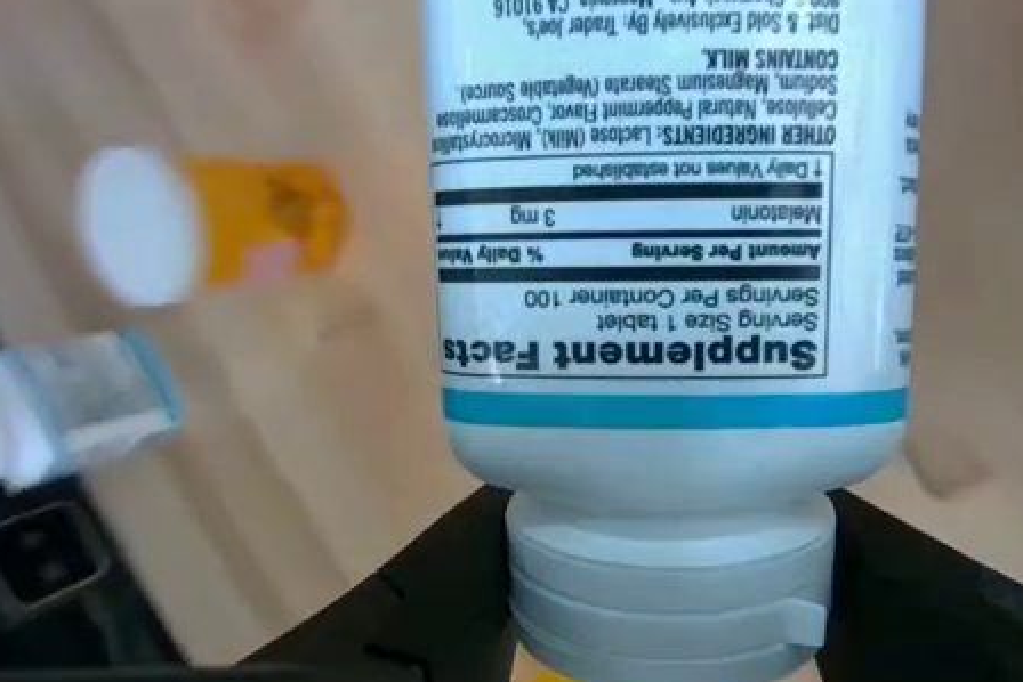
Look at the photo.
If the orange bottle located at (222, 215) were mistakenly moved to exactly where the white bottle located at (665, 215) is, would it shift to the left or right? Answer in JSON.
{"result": "right"}
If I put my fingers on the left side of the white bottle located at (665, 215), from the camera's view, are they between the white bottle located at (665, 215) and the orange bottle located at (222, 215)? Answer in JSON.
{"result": "yes"}
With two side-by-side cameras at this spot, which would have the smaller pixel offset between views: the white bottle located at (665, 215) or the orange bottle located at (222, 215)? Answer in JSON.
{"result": "the orange bottle"}
